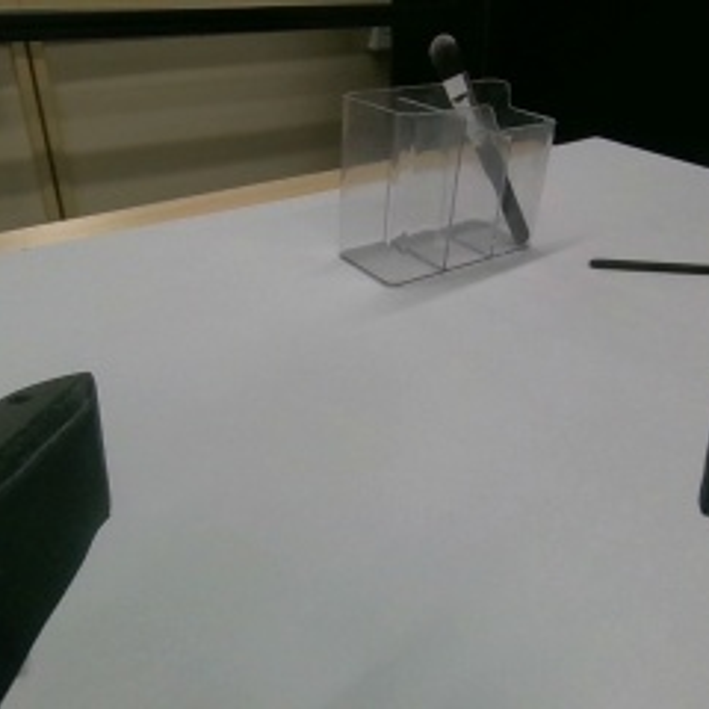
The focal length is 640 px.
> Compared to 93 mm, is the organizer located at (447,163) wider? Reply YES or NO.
YES.
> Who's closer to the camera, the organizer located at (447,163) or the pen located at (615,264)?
The organizer.
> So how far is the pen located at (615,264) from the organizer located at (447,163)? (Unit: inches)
~5.6 in.
